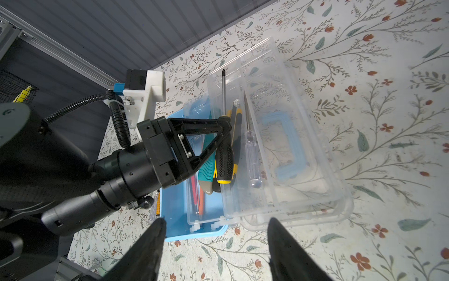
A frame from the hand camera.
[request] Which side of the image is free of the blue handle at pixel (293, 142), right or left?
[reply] Left
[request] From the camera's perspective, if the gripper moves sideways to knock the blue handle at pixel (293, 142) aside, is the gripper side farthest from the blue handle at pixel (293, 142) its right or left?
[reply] Left
